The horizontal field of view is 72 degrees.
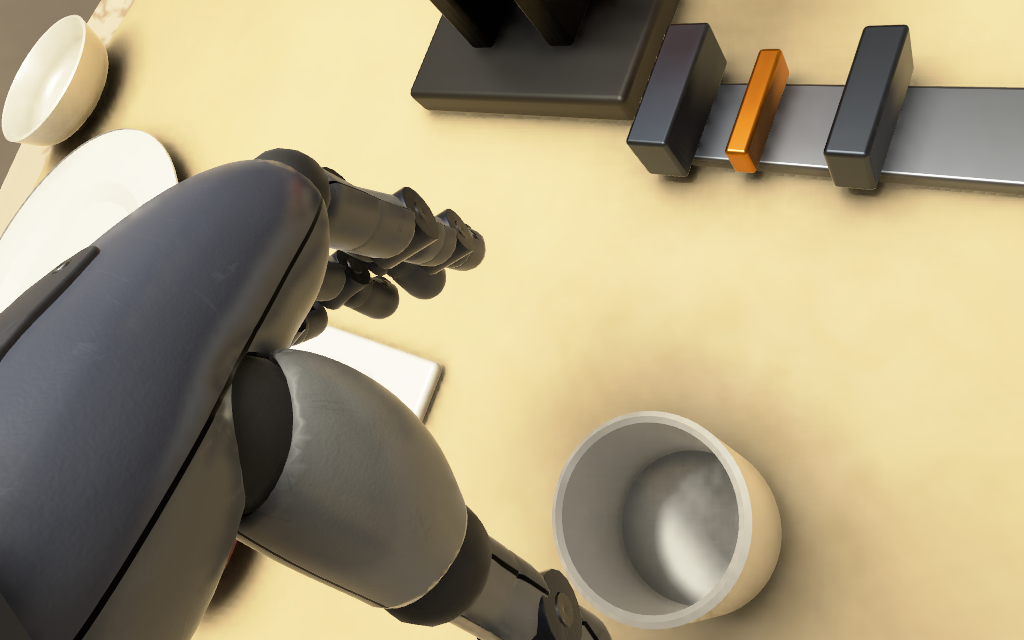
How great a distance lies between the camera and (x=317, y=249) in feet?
0.397

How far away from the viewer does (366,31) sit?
505 millimetres

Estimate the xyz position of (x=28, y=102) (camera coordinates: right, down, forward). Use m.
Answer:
(-0.502, -0.226, 0.736)

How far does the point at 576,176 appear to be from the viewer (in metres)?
0.365

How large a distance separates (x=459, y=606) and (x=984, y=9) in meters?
0.308

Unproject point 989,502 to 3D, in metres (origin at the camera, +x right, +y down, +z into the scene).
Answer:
(0.157, 0.060, 0.233)

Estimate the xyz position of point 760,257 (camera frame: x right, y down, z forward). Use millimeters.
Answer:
(105, -26, 300)

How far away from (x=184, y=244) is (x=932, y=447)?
248 millimetres

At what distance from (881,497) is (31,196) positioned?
766 millimetres

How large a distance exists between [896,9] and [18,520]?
0.350m

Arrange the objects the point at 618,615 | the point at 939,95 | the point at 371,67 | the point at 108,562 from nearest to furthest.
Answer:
1. the point at 108,562
2. the point at 618,615
3. the point at 939,95
4. the point at 371,67

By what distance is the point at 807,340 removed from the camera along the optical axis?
0.917 feet

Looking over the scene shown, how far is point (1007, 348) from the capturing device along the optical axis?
24.4 cm

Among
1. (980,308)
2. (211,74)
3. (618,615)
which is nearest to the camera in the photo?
(618,615)

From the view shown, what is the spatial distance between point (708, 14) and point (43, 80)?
0.713 m

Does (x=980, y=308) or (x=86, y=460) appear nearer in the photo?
(x=86, y=460)

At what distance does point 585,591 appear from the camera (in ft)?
0.779

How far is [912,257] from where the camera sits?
26.9cm

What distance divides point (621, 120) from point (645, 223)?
0.198 feet

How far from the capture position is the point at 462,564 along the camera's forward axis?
4.73 inches

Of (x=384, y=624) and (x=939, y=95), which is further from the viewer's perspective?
(x=384, y=624)

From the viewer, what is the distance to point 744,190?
1.028 ft

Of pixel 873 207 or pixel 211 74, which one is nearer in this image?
pixel 873 207
